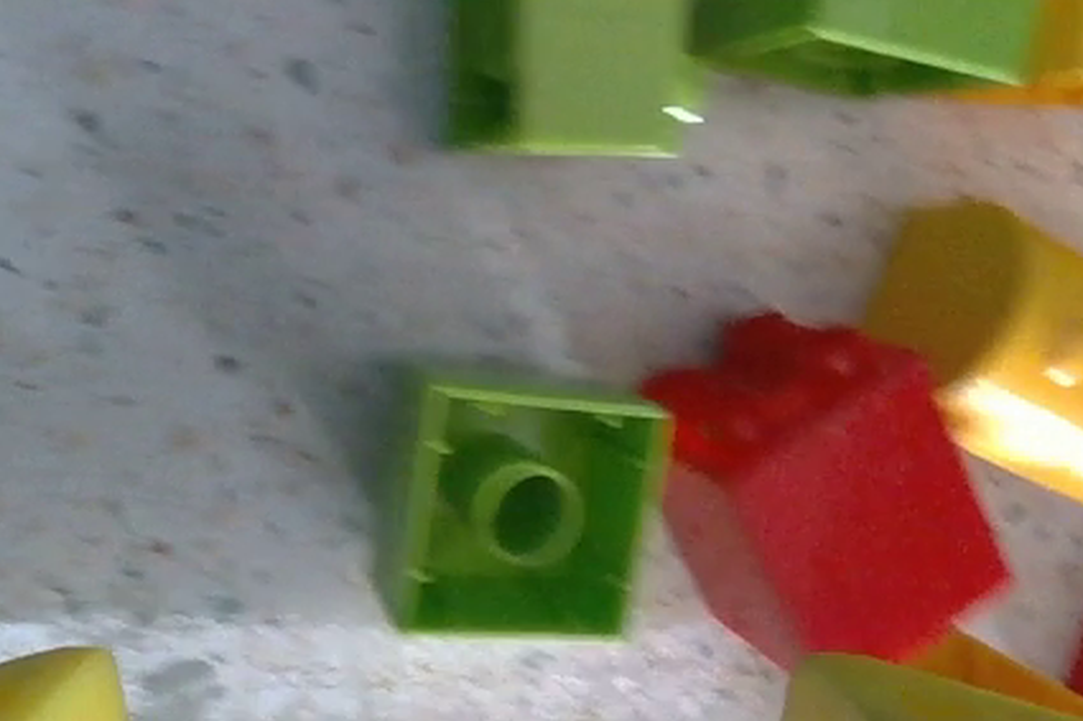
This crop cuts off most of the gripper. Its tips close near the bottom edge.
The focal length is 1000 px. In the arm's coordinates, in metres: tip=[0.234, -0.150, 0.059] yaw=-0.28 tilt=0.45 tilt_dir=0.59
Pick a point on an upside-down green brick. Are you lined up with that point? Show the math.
Upside-down green brick: pixel (523, 505)
Going straight down, the gripper lands at: (374, 576)
Offset right in the picture ≈ 0.020 m
Offset up in the picture ≈ 0.008 m
Picture right, in the arm's axes = (cos(yaw), sin(yaw)) = (cos(-0.28), sin(-0.28)) = (0.961, -0.276)
Picture up, in the arm's axes = (-sin(yaw), cos(yaw)) = (0.276, 0.961)
Move = offset right × picture right + offset up × picture up = 0.020 × (0.961, -0.276) + 0.008 × (0.276, 0.961) = (0.021, 0.002) m
New position = tip + move = (0.234, -0.150) + (0.021, 0.002) = (0.255, -0.148) m
Distance to move = √(0.021² + 0.002²) = 0.021 m
Lined up (within 0.02 m)? 0.021 ≥ 0.02, so no
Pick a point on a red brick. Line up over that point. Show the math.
Red brick: pixel (834, 492)
Going straight down, the gripper lands at: (374, 576)
Offset right in the picture ≈ 0.055 m
Offset up in the picture ≈ 0.010 m
Picture right, in the arm's axes = (cos(yaw), sin(yaw)) = (cos(-0.28), sin(-0.28)) = (0.961, -0.276)
Picture up, in the arm's axes = (-sin(yaw), cos(yaw)) = (0.276, 0.961)
Move = offset right × picture right + offset up × picture up = 0.055 × (0.961, -0.276) + 0.010 × (0.276, 0.961) = (0.056, -0.006) m
New position = tip + move = (0.234, -0.150) + (0.056, -0.006) = (0.290, -0.156) m
Distance to move = √(0.056² + (-0.006)²) = 0.056 m
Lined up before the move (within 0.02 m)? 0.056 ≥ 0.02, so no
